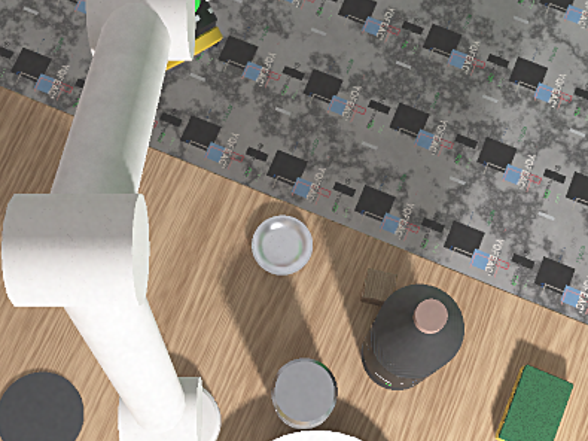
depth of the coaster @ (40, 416) (millimetres) = 1182
depth at the cube @ (377, 286) (millimetres) = 1189
the can @ (304, 394) z-depth (millimetres) = 1085
more remote of pixel (311, 404) and pixel (207, 227) = pixel (207, 227)
pixel (163, 376) depth estimate (millimetres) = 822
d(the coaster @ (40, 416), the cube @ (377, 286)) (millimetres) = 433
farther target (pixel (78, 395), pixel (58, 221)) = pixel (78, 395)
